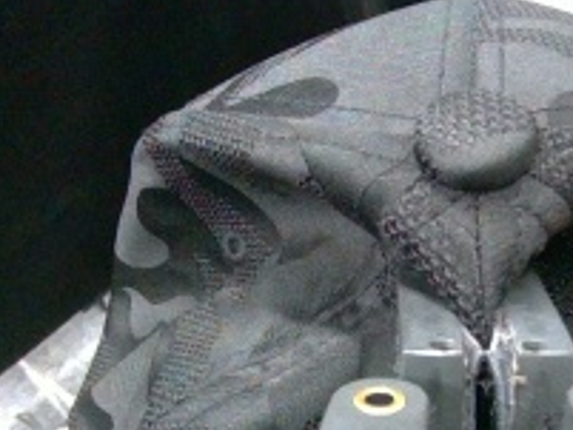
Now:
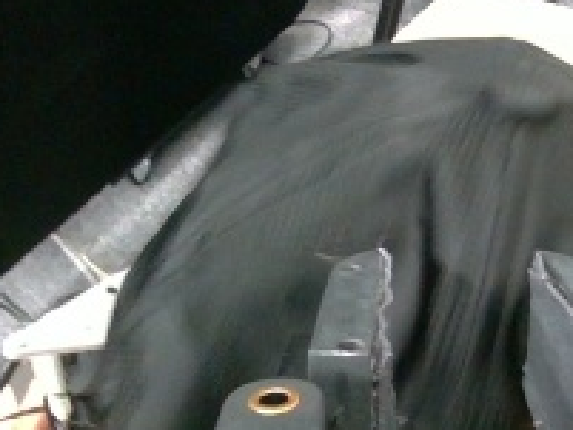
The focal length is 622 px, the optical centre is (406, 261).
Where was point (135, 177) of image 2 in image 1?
[106, 303]
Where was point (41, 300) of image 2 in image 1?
[3, 425]
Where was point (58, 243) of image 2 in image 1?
[25, 368]
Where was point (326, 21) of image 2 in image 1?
hidden
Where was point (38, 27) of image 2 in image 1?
[29, 171]
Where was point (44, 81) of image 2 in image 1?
[29, 218]
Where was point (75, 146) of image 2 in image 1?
[52, 276]
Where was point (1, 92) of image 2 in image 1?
out of view
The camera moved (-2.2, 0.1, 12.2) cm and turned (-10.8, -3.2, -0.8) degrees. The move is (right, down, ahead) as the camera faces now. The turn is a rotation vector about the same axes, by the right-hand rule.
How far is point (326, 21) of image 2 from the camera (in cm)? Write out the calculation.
Same point in image 1: hidden, so can't triangulate
Estimated depth: about 166.3 cm
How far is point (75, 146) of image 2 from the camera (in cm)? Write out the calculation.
Same point in image 1: (52, 276)
Lens distortion: small
Without the rotation = (52, 276) rotated by (10.8, 3.2, 0.8) degrees = (93, 154)
Parallax in x = 93 - 75 = 18 px
Pixels from centre = 93 - 406 = -313 px
Depth = (focal length * move right - pixels from centre * move ahead) / parallax = (622 * (-2.2) - (-313) * 12.2) / 18 = (-1368.4 - (-3818.6)) / 18 = 2450.2 / 18 = 136.1 cm
